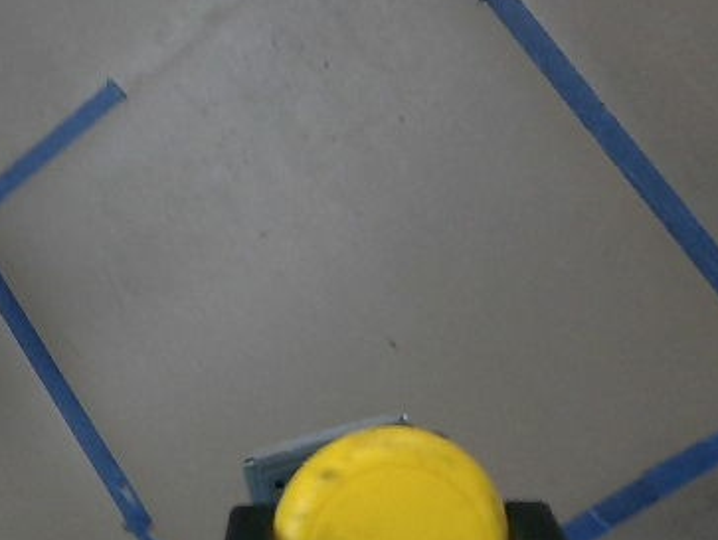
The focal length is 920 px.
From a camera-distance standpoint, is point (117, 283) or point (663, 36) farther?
point (117, 283)

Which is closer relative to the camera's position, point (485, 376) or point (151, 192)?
point (485, 376)

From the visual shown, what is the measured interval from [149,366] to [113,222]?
62mm

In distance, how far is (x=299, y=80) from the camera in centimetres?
36.2

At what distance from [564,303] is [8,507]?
0.250 meters

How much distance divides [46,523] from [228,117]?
0.189 meters

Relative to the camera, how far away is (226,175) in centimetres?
37.0

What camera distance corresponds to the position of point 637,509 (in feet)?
1.093

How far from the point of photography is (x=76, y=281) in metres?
0.387

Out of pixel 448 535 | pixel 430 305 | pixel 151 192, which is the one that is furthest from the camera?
pixel 151 192

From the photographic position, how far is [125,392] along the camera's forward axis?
38.2 centimetres

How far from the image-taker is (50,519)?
1.283 ft

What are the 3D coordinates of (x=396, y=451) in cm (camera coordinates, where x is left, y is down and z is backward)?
(-0.6, 2.9, -14.8)

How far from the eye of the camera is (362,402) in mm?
357

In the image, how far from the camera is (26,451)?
0.393 meters

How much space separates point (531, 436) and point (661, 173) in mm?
106

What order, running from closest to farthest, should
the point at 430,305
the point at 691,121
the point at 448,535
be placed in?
the point at 448,535
the point at 691,121
the point at 430,305

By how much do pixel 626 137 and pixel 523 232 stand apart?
50 mm

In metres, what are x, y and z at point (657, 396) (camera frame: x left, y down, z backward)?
(-0.105, 0.044, -0.331)

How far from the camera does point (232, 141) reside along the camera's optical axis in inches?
14.53

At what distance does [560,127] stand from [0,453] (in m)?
0.271

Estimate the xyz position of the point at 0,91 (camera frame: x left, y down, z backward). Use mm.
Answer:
(157, -78, -395)

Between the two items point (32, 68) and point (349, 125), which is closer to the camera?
point (349, 125)
